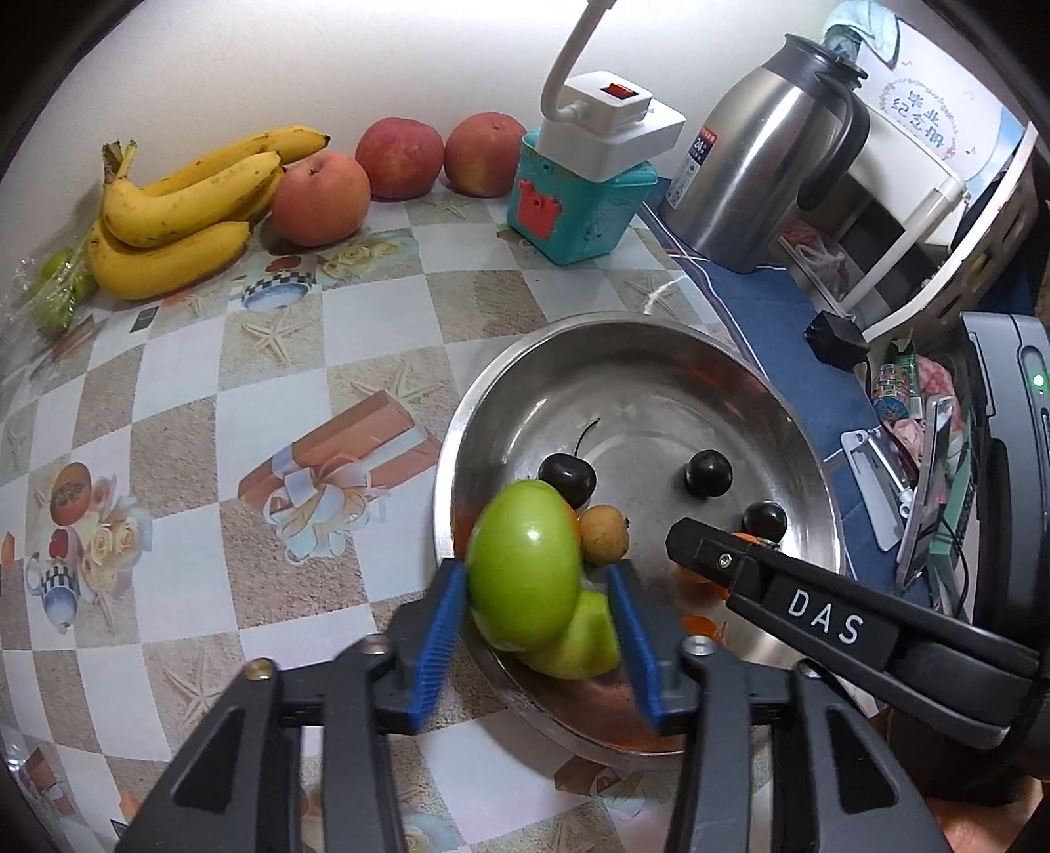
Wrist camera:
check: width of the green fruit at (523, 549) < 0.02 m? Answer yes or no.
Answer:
No.
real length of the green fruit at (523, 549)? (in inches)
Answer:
2.0 in.
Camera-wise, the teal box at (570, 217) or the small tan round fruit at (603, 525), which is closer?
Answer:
The small tan round fruit.
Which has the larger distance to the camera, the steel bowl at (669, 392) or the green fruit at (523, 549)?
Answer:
The steel bowl.
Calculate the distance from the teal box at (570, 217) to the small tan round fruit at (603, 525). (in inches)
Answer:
7.7 in.
